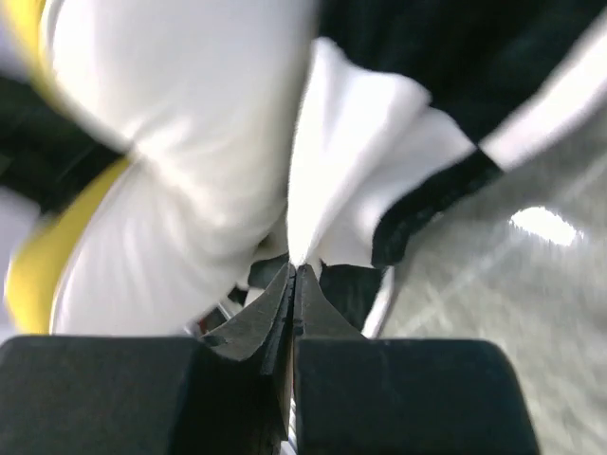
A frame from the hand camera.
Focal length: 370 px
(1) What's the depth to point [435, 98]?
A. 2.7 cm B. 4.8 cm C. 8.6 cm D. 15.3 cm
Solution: D
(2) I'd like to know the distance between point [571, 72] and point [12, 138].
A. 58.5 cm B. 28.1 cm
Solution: B
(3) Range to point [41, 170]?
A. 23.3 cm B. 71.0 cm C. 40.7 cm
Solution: A
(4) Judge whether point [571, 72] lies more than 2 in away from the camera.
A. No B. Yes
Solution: B
